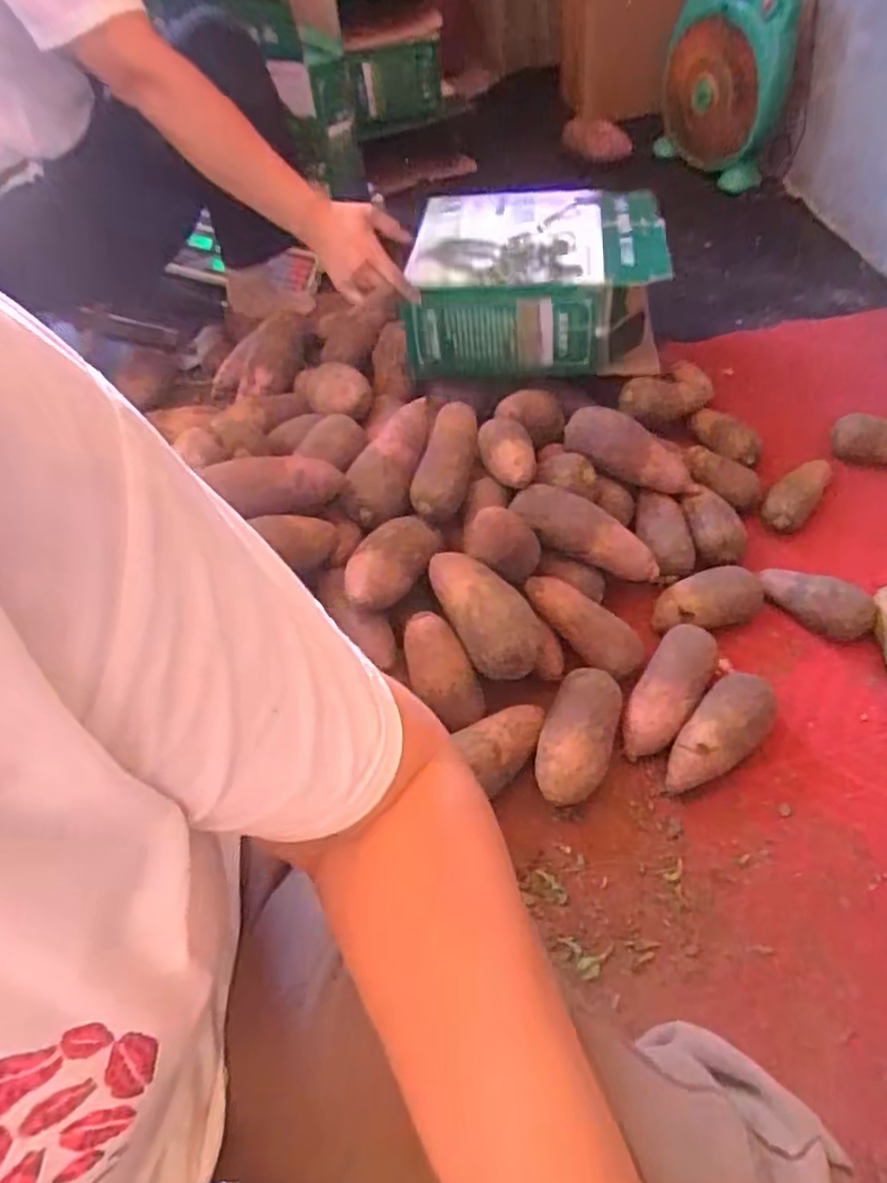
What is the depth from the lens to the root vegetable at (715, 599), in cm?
90.5
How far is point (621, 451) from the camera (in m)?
0.961
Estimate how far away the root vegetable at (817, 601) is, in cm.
90.4
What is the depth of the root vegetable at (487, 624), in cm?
80.3
